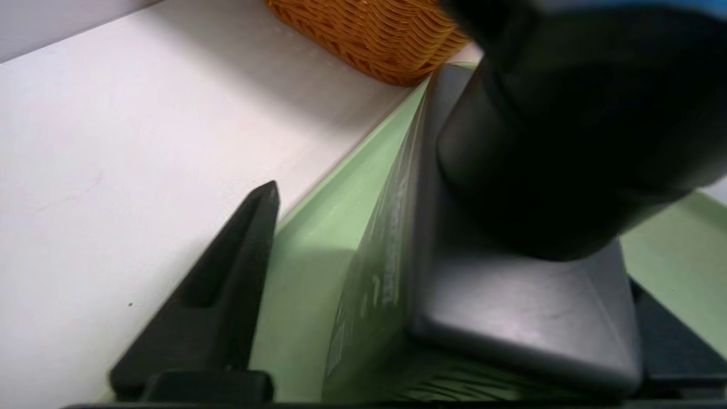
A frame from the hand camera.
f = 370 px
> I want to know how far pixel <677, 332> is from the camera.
About 7.1 centimetres.
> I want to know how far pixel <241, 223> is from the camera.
About 10.0 centimetres.
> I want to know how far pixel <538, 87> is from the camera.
About 4.2 centimetres.
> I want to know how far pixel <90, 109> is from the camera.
About 18.5 centimetres.
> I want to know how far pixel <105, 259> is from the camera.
About 14.6 centimetres.
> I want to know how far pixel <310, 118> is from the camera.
About 20.8 centimetres.
